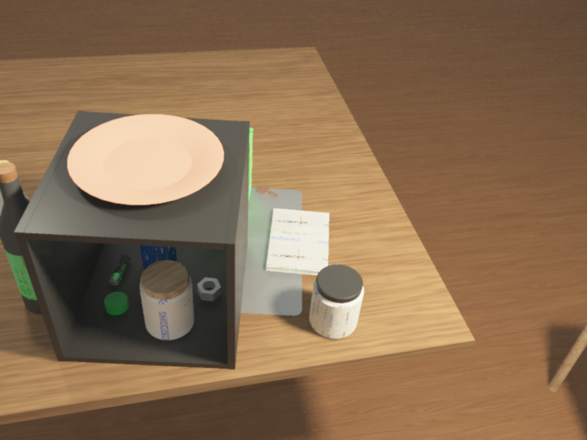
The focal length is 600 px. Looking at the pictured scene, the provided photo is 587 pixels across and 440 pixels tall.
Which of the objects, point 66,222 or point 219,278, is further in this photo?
point 219,278

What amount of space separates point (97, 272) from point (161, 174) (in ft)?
1.097

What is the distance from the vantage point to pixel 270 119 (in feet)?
5.277

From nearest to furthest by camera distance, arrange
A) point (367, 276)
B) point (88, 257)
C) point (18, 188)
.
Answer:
point (18, 188), point (88, 257), point (367, 276)

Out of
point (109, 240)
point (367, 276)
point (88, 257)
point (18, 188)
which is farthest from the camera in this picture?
point (367, 276)

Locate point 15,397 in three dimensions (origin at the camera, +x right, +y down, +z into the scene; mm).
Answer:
(-444, 284, 953)

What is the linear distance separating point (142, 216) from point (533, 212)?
202.4 cm

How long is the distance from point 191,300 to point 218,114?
2.399 feet

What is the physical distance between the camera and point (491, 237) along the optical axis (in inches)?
92.16

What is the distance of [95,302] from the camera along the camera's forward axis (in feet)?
3.577

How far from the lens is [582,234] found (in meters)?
2.389

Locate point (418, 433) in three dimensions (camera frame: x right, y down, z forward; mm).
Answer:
(356, 607, 1700)

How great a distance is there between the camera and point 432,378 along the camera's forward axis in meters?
1.840

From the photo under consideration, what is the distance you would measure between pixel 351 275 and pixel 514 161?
6.416 feet

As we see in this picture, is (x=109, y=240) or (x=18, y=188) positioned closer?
(x=109, y=240)

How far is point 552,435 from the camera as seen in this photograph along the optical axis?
1.722 meters

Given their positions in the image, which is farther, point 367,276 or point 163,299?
point 367,276

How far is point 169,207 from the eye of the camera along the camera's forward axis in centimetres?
86.7

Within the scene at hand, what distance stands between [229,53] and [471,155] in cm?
136.4

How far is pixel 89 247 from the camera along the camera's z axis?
1109 millimetres

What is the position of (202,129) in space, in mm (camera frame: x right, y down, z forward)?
(-151, -150, 990)

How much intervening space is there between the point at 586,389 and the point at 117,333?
4.895 feet

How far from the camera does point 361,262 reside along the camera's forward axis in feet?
4.032
